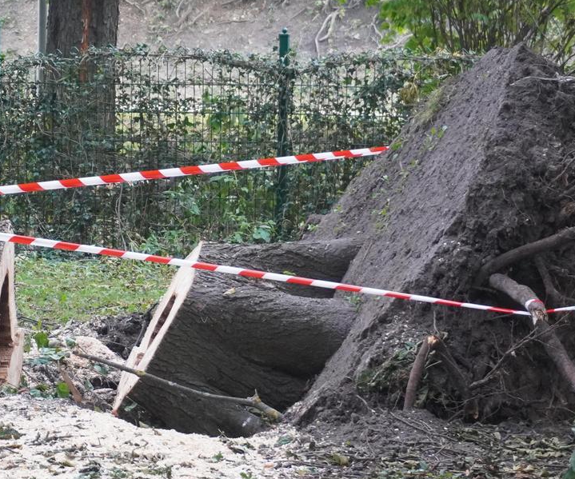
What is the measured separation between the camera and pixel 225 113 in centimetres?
2130

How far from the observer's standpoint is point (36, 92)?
2110cm

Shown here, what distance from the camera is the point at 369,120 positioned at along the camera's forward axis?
70.6ft

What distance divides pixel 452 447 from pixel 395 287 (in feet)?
6.04

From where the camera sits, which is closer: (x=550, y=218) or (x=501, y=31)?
(x=550, y=218)

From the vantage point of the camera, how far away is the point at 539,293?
10.3 meters

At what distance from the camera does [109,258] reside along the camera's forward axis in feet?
69.7

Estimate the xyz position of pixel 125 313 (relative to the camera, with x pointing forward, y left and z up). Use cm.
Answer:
(1612, 131, -59)

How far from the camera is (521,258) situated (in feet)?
32.7

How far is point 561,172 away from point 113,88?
1133cm

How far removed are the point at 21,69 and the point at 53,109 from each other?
54cm

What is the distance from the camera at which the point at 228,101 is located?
2132 centimetres

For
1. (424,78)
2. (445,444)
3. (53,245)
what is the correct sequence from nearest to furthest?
(445,444) < (53,245) < (424,78)

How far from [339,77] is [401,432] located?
41.2ft

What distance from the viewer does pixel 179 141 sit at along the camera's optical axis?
21.4m

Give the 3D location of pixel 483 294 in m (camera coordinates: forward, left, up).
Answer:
(10.12, -0.99, -0.28)

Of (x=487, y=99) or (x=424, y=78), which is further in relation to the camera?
(x=424, y=78)

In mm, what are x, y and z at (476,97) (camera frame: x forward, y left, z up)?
(12477, -1181, 886)

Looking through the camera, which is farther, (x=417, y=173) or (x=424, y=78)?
(x=424, y=78)

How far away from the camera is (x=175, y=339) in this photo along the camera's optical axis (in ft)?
36.4

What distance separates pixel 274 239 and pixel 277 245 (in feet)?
28.1

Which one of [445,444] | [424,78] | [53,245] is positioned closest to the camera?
[445,444]

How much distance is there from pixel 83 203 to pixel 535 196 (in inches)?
455
